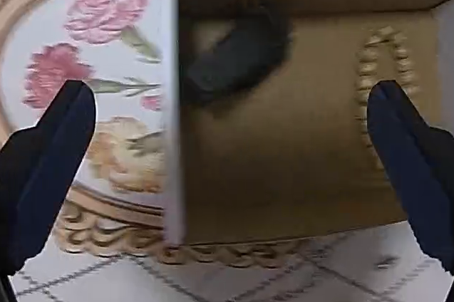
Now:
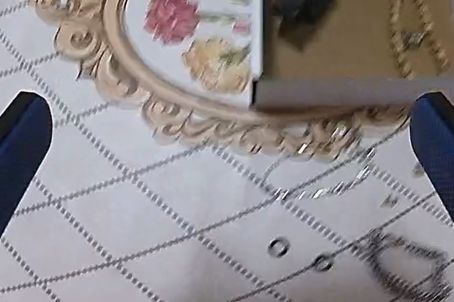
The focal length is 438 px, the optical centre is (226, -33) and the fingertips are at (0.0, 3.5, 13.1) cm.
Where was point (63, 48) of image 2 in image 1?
out of view
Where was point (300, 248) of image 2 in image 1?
out of view
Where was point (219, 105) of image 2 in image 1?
[134, 207]
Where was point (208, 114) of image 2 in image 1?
[120, 219]
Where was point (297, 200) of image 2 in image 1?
out of view
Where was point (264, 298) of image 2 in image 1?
out of view
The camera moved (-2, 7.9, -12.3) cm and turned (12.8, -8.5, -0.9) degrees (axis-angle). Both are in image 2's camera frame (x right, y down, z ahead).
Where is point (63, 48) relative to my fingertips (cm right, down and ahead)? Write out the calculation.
Match in image 1: out of view, so can't triangulate
Estimated depth ≈ 33.6 cm
Right of the camera ≈ -13.3 cm
Down from the camera ≈ 6.6 cm
From the fingertips = (right, down, depth) − fingertips = (-13.3, 6.6, 33.6) − (0.0, 3.5, 13.1) = (-13.3, 3.1, 20.5) cm
Between the fingers? no
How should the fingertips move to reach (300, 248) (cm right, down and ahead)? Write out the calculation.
Match in image 1: out of view, so can't triangulate
Estimated depth ≈ 25.2 cm
Right of the camera ≈ 5.0 cm
Down from the camera ≈ 19.2 cm
From the fingertips = (right, down, depth) − fingertips = (5.0, 19.2, 25.2) − (0.0, 3.5, 13.1) = (5.0, 15.7, 12.1) cm
Between the fingers? no
